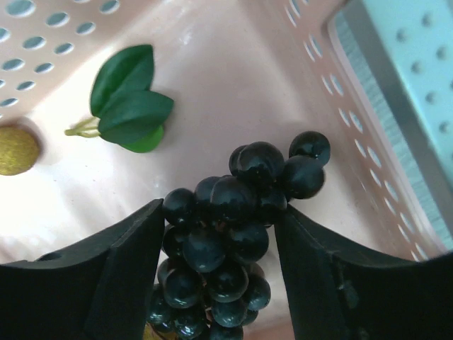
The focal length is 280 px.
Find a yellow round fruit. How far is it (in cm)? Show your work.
Pixel: (19, 149)
Edges: (19, 129), (19, 173)
Span in pixels = 173 - 129 = 44 px
Actual span ~ 2.5 cm
Distance = focal length * actual span / span in pixels = 280 * 2.5 / 44 = 15.9 cm
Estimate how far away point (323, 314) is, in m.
0.08
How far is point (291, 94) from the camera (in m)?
0.13
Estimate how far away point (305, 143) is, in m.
0.13
